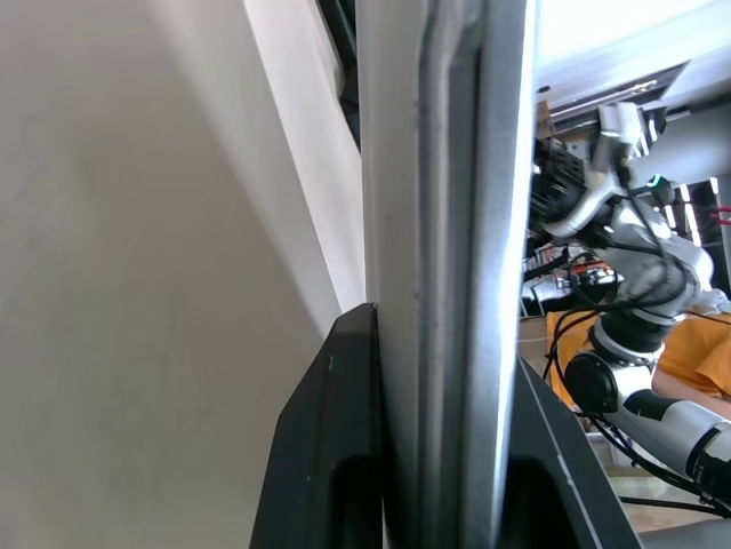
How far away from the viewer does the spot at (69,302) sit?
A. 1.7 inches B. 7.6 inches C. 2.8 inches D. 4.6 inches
D. 4.6 inches
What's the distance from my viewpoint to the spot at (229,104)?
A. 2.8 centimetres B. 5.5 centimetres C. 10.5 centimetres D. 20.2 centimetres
D. 20.2 centimetres
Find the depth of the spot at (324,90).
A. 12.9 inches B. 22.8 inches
A. 12.9 inches
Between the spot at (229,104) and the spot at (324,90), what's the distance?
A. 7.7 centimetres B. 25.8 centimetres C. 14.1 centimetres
C. 14.1 centimetres
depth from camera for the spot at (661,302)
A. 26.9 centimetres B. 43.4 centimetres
B. 43.4 centimetres
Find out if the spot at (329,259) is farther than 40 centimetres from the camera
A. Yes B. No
B. No
